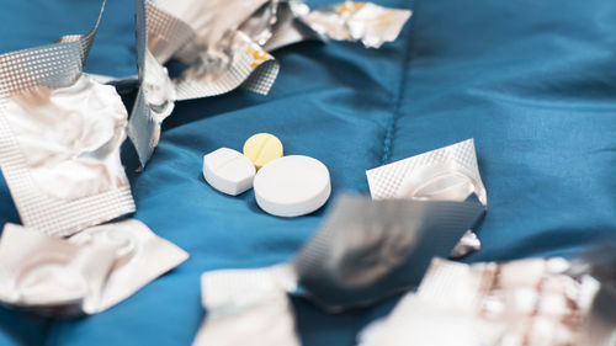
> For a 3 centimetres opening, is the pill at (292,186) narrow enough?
yes
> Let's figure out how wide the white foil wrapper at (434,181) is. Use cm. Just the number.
2.2
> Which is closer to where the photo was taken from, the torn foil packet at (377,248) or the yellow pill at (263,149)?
torn foil packet
